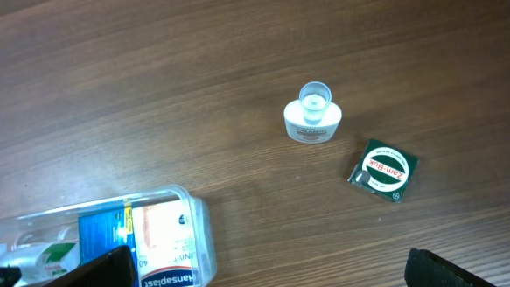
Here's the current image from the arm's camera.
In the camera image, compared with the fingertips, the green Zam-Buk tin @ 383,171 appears higher.
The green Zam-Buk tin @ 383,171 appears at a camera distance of 35.6 centimeters.
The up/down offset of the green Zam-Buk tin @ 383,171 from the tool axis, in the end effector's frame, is 9.3 centimeters down.
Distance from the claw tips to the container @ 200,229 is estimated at 28.7 centimeters.
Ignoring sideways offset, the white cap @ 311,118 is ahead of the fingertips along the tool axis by 21.1 centimeters.
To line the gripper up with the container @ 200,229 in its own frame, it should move 9.9 centimeters left and 16.2 centimeters down.
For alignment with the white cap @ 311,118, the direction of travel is right.
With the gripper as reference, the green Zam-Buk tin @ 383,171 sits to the right.
